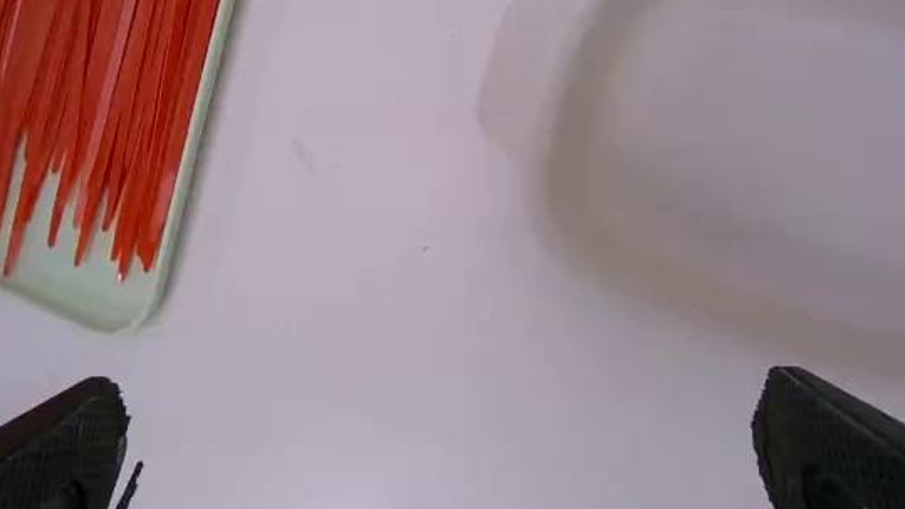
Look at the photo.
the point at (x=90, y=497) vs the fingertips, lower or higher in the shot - lower
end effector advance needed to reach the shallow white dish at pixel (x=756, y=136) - 7 in
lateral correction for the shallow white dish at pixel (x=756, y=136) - right
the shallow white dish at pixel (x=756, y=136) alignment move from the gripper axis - 5 in to the right, 1 in down
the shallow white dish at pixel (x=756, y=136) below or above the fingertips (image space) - above
